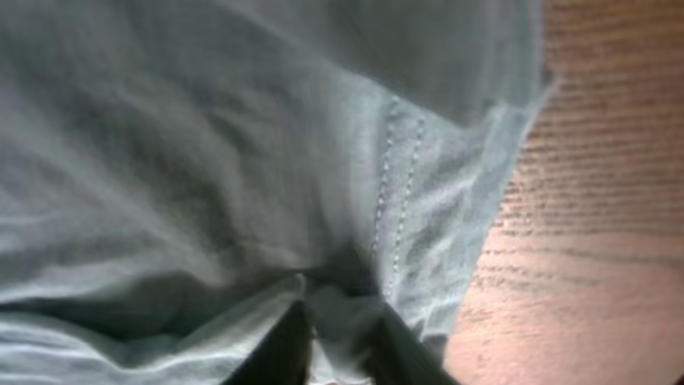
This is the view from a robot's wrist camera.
Question: How far does the camera sit from the spot at pixel 168,206?
(a) 8 centimeters
(b) 4 centimeters
Answer: (a) 8 centimeters

Question: Give me the depth of the spot at pixel 372,171.
(a) 4 centimeters
(b) 3 centimeters
(c) 7 centimeters
(d) 2 centimeters
Answer: (c) 7 centimeters

Question: Depth estimate for the spot at pixel 36,255, please.
(a) 14 centimeters
(b) 8 centimeters
Answer: (b) 8 centimeters

Question: how far away is the spot at pixel 353,189 from the spot at pixel 155,266
(a) 5 centimeters
(b) 4 centimeters
Answer: (a) 5 centimeters

Question: At what distance from the camera does the spot at pixel 17,183 appear?
(a) 7 centimeters
(b) 11 centimeters
Answer: (a) 7 centimeters

Question: depth of the spot at pixel 338,64
(a) 11 centimeters
(b) 6 centimeters
Answer: (b) 6 centimeters

Question: How far is the spot at pixel 353,189 from where the picture was taken?
(a) 4 centimeters
(b) 8 centimeters
Answer: (b) 8 centimeters

Question: Distance, the spot at pixel 168,206 to the spot at pixel 36,255? A rough figure will do.
Answer: 4 centimeters.

